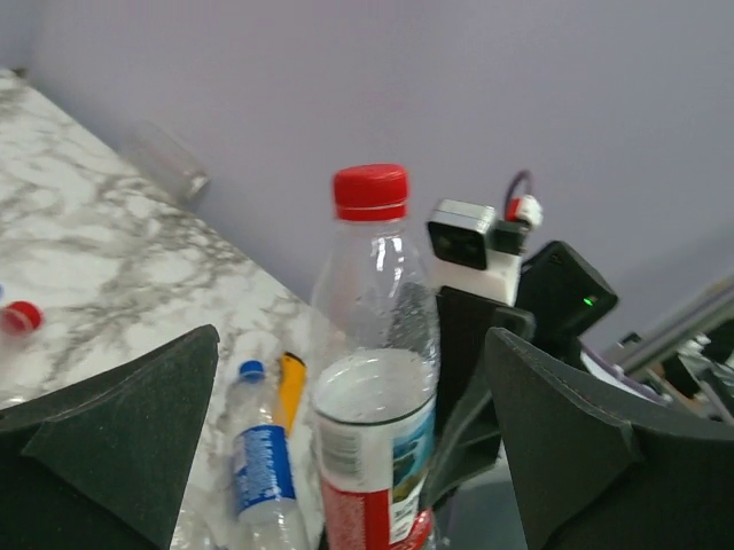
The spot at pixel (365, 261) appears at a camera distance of 20 centimetres.
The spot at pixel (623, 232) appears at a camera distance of 66 centimetres.
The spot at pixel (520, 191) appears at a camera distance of 66 centimetres.
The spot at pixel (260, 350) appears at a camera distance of 62 centimetres.
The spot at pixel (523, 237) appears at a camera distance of 28 centimetres.
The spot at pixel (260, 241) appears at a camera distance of 77 centimetres.
